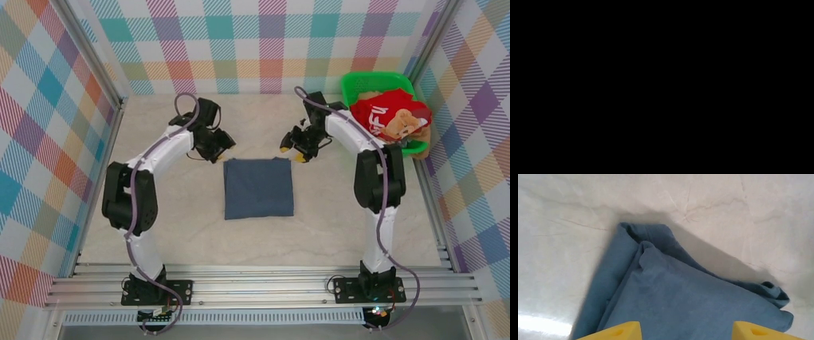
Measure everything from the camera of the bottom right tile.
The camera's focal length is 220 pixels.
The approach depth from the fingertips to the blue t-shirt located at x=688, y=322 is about 0.093 metres.
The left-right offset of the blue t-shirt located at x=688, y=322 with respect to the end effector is 0.003 metres right.
